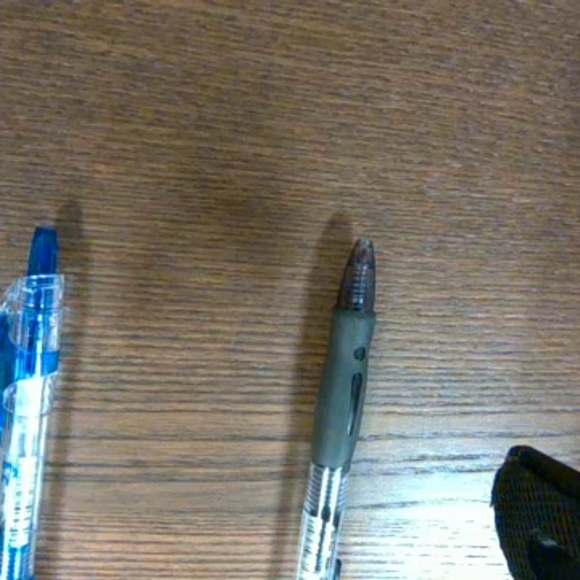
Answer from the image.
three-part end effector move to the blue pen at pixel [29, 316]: left by 48 millimetres / up by 16 millimetres / forward by 31 millimetres
